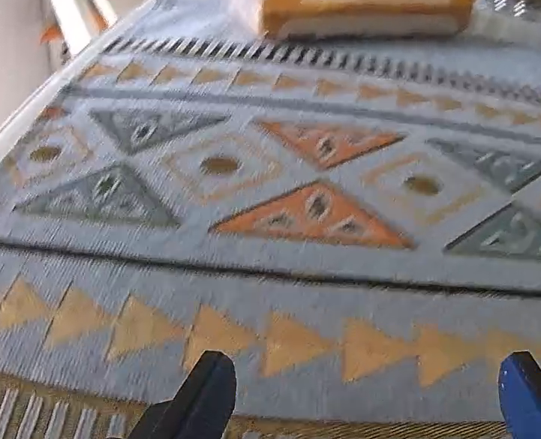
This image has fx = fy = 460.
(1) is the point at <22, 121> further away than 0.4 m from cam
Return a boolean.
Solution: false
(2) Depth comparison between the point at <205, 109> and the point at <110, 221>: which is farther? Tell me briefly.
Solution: Farther: the point at <205, 109>
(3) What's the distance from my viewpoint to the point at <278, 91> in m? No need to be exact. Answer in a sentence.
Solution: I'd say 0.28 m.
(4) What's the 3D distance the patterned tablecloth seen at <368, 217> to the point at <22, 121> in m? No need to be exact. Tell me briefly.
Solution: ~0.21 m
